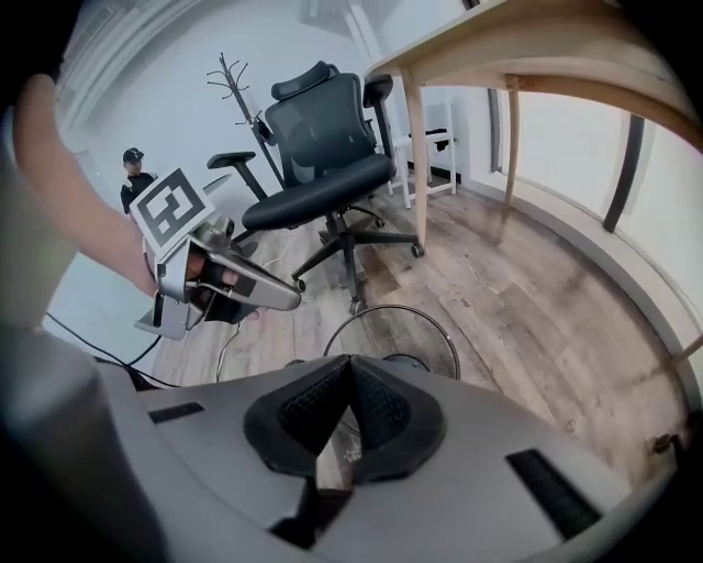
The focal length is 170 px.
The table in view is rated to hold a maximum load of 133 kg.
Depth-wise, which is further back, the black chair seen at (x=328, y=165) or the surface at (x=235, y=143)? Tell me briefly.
Probably the surface at (x=235, y=143).

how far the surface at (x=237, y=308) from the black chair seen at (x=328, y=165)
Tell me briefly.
Just about 79.5 cm.

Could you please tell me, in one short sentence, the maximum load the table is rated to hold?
The table is rated to hold a maximum load of 133 kg.

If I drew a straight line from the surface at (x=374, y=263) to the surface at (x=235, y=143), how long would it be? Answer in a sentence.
They're about 164.0 cm apart.

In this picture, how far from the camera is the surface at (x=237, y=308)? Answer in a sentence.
That's 18.1 cm.

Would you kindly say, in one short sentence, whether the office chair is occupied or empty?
The office chair is empty.

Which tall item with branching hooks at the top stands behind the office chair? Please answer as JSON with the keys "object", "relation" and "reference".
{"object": "coat rack", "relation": "behind", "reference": "office chair"}

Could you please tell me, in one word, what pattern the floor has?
Woodgrain

